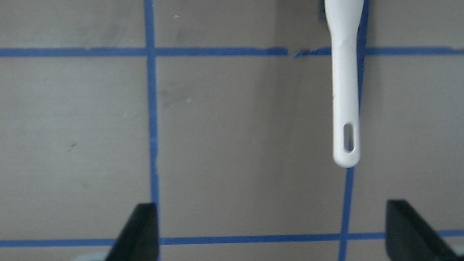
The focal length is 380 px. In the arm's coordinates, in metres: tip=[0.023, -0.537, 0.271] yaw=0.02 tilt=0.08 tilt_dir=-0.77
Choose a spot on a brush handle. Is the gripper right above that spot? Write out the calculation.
Brush handle: pixel (347, 132)
Spot straight below the gripper: (240, 87)
Error right in the picture ≈ 0.101 m
Error up in the picture ≈ -0.035 m
Picture right, in the arm's axes = (cos(yaw), sin(yaw)) = (cos(0.02), sin(0.02)) = (1.000, 0.020)
Picture up, in the arm's axes = (-sin(yaw), cos(yaw)) = (-0.020, 1.000)
Move = error right × picture right + error up × picture up = 0.101 × (1.000, 0.020) + (-0.035) × (-0.020, 1.000) = (0.102, -0.033) m
Target = tip + move = (0.023, -0.537) + (0.102, -0.033) = (0.125, -0.570) m
Length of the move = √(0.102² + (-0.033)²) = 0.107 m
Lined up (within 0.02 m)? 0.107 ≥ 0.02, so no
